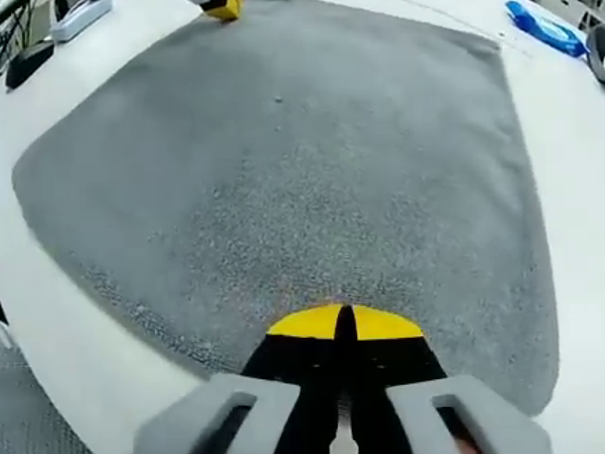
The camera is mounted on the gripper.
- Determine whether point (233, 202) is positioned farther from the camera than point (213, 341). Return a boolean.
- True
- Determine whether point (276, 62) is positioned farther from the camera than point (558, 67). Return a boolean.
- False
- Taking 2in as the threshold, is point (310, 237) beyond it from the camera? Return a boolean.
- True
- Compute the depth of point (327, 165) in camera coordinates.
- Roughly 6.5in.
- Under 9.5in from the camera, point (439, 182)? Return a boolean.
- True
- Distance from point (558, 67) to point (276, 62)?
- Roughly 16.6in.
